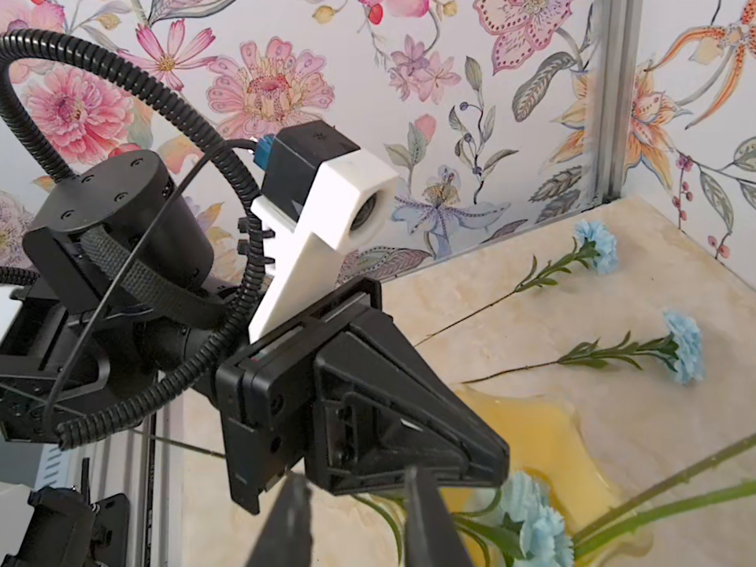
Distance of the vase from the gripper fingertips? 28.3 cm.
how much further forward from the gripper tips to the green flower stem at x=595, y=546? 12.1 cm.
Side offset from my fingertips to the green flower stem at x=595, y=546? 13.2 cm right.
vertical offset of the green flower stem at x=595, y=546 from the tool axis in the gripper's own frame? 19.9 cm down.
